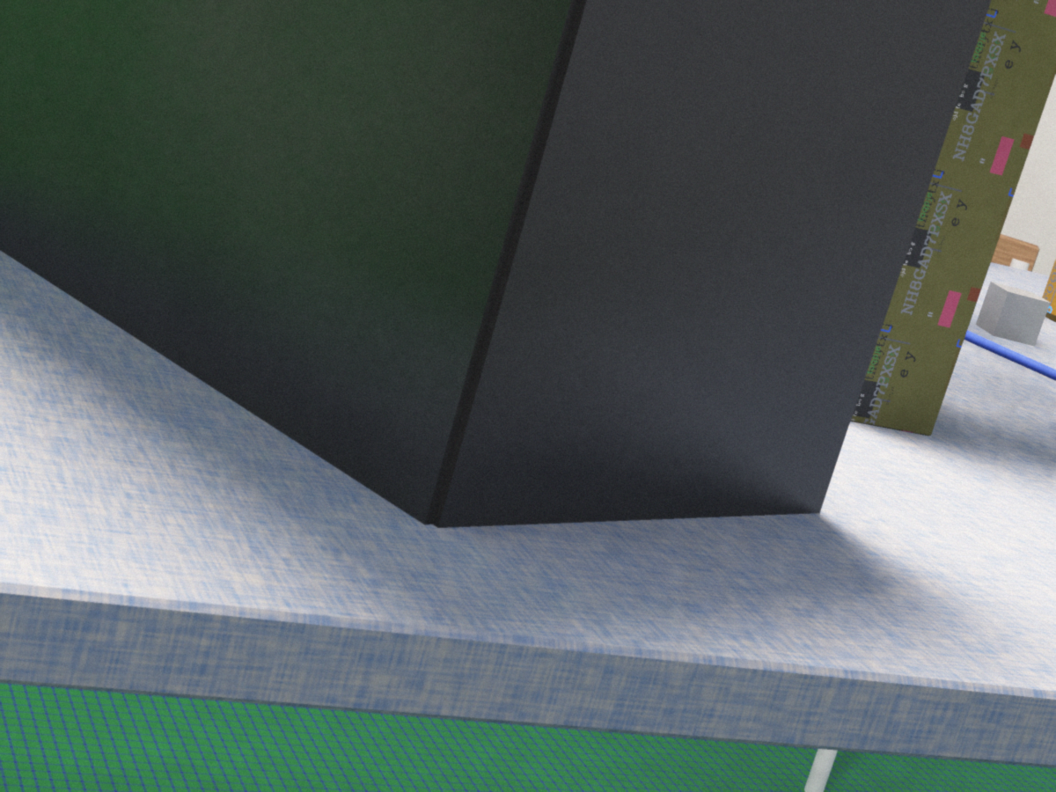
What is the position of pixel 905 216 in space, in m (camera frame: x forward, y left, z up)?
(0.703, -0.142, 0.068)

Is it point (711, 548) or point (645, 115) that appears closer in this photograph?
point (645, 115)

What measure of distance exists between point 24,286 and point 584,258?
0.848 feet

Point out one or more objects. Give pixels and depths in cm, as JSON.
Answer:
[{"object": "cube", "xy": [1012, 313], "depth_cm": 133.9}]

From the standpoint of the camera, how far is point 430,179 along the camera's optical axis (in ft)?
1.942

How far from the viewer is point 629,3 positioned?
56.3 cm

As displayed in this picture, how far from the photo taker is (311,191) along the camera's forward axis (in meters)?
0.634

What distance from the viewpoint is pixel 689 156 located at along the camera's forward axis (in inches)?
23.90

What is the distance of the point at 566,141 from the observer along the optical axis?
56.7 cm

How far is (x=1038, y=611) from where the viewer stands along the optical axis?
690mm

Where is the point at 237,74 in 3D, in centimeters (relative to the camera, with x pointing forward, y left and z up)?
(66.5, 10.4, 11.5)

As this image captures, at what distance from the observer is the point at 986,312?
136.1 cm

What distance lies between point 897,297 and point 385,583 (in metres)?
0.445

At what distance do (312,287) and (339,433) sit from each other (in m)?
0.052

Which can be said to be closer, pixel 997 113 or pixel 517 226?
pixel 517 226

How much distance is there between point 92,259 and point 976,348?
717mm

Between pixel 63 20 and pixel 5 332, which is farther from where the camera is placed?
pixel 63 20

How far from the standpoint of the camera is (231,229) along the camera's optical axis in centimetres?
66.5
